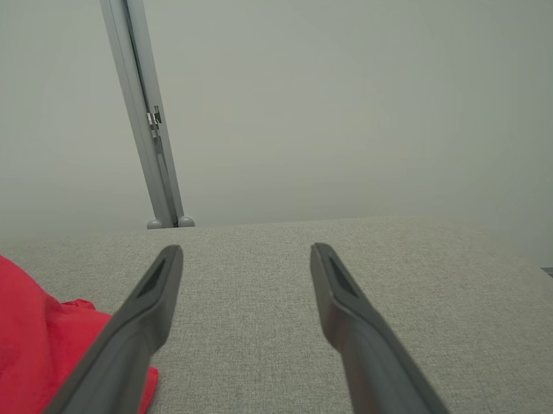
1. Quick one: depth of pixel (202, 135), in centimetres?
67 centimetres.
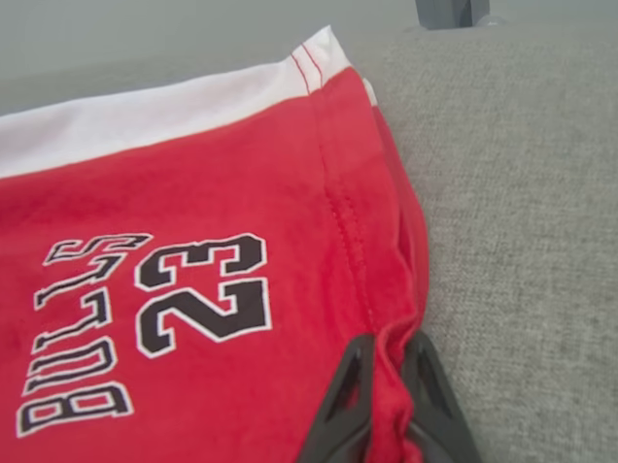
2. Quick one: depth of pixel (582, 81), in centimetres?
16 centimetres.
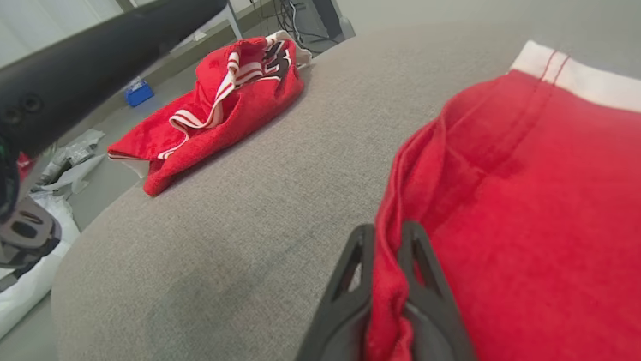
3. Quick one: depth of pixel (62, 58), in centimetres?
14 centimetres.
